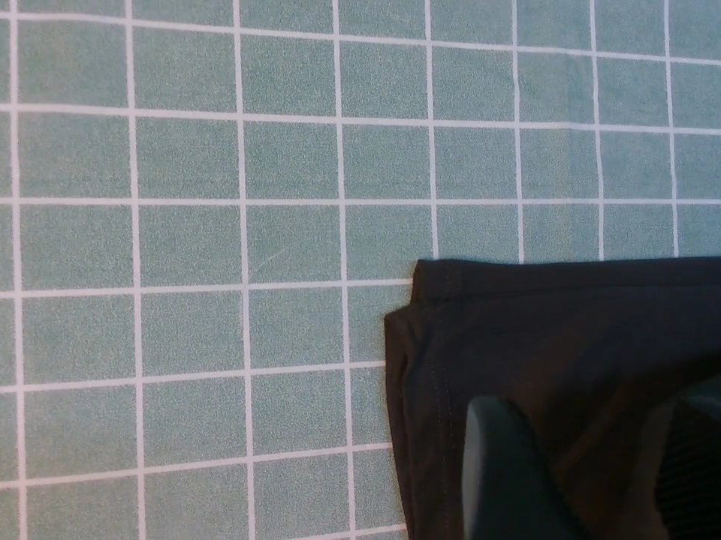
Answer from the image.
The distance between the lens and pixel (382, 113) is thirty-three centimetres.
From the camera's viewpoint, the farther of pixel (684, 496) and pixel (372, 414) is pixel (372, 414).
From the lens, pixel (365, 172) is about thirty-three centimetres away.
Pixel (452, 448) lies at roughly thirty-three centimetres from the camera.
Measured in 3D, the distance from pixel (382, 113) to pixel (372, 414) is fifteen centimetres.
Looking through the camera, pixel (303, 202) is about thirty-two centimetres away.
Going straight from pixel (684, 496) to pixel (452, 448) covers twenty-two centimetres.
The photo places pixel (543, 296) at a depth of thirty-five centimetres.
